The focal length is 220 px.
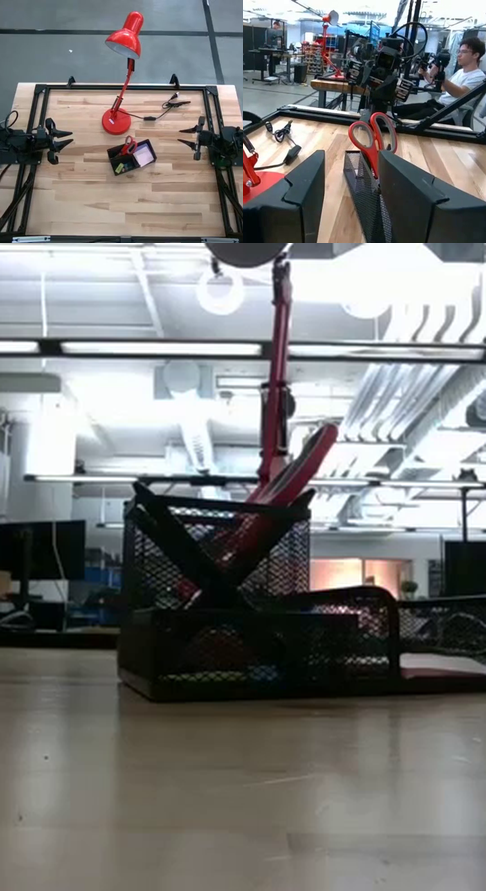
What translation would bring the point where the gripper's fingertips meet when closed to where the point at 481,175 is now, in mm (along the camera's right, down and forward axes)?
(278, 109, 447)

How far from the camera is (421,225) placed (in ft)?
0.223

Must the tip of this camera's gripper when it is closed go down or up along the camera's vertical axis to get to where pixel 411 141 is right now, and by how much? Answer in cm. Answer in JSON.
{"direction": "down", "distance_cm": 4.4}

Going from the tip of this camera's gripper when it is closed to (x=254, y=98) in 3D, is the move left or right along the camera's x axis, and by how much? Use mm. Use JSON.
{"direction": "left", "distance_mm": 1969}

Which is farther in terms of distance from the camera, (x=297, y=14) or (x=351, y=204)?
(x=297, y=14)

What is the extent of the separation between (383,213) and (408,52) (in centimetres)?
49.5

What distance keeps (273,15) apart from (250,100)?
90.48 inches

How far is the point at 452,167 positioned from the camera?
584 millimetres

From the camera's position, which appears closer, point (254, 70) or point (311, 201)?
point (311, 201)

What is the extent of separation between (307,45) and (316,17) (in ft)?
2.029

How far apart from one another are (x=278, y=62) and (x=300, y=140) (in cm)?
501.7

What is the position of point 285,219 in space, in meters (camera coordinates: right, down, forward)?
(-0.017, 0.021, 0.043)

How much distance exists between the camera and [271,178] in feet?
1.232

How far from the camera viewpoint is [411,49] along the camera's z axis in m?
0.652

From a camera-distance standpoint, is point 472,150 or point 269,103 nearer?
point 472,150

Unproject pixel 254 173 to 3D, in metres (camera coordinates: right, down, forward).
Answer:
(-0.163, 0.077, 0.304)

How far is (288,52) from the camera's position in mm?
4776

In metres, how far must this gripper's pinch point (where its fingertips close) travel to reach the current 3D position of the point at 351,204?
0.306

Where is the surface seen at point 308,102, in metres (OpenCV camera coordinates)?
(-0.941, -0.324, 3.596)

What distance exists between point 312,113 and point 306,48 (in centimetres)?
438.8

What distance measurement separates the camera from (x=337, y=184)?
440 mm

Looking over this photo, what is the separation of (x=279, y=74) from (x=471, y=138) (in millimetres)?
5182

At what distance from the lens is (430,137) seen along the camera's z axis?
2.531 feet

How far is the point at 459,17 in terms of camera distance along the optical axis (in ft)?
13.334

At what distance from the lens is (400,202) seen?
0.082 meters

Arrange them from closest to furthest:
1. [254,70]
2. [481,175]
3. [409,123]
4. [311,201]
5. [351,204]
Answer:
[311,201]
[351,204]
[481,175]
[409,123]
[254,70]

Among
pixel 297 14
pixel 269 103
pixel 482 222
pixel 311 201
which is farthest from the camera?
pixel 297 14
